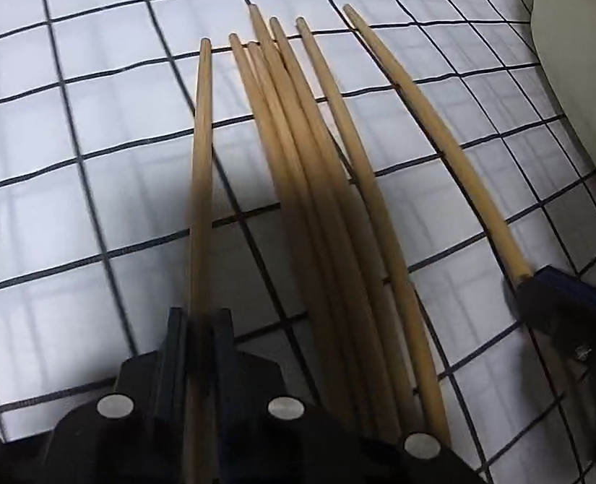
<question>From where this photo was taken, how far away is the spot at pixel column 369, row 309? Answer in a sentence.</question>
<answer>It's roughly 14.4 centimeters from the lens.</answer>
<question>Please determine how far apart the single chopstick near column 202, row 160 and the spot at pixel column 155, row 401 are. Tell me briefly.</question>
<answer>Somewhere around 9.6 centimeters.</answer>
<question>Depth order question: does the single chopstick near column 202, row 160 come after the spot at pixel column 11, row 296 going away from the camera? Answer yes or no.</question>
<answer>Yes.</answer>
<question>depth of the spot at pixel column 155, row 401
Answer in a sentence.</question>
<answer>I'd say 7.8 centimeters.</answer>
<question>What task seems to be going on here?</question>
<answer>Picking up wooden sticks.</answer>
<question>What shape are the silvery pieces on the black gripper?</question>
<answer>They look round, like flat discs seen at an angle.</answer>
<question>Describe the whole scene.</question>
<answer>Several light brown wooden sticks that look like chopsticks lie on a white surface with a grid of dark lines. Black gripper jaws at the bottom are around one stick on the left, while most of the others are bunched together in the middle. Another stick on the right reaches up from a dark object at the edge of the view.</answer>
